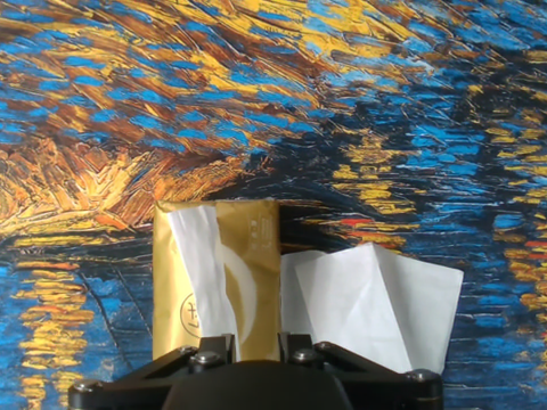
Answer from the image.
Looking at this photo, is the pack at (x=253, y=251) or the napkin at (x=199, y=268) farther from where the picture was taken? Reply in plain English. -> Comparing how far the pack at (x=253, y=251) and the napkin at (x=199, y=268) are from the camera, the farther is the pack.
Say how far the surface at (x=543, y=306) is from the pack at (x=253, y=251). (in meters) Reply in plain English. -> The Euclidean distance from the surface at (x=543, y=306) to the pack at (x=253, y=251) measures 0.231 meters.
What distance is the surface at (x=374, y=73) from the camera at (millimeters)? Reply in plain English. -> Relative to the camera, the surface at (x=374, y=73) sits at a depth of 414 millimeters.
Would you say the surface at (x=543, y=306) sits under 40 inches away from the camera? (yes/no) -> yes
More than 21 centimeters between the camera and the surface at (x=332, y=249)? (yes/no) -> yes
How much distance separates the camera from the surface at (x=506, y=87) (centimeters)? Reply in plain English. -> The camera is separated from the surface at (x=506, y=87) by 41.3 centimeters.
